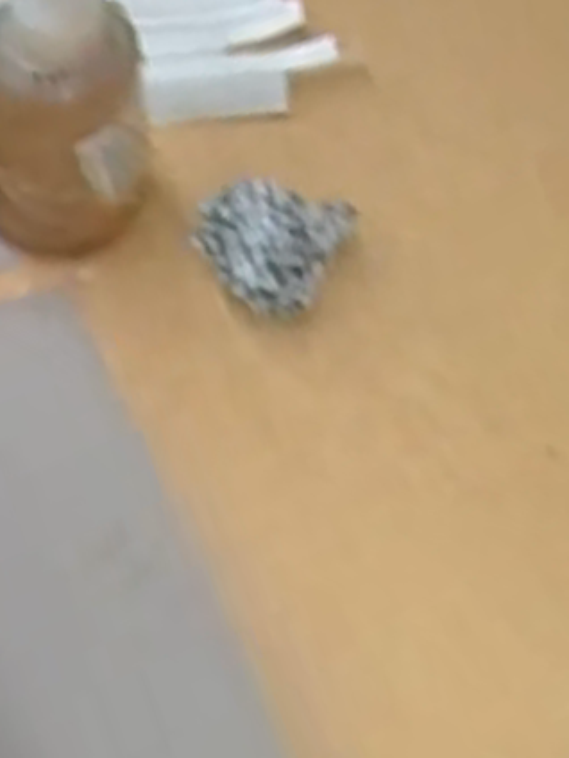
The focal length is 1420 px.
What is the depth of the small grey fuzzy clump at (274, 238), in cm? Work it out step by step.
Endpoints: (198, 208), (339, 248)
Actual size ≈ 5.5 cm
Apparent size = sqrt((339 - 198)^2 + (248 - 208)^2) = 147 px
Distance = focal length * actual size / apparent size = 1420 * 5.5 / 147 = 53.1 cm
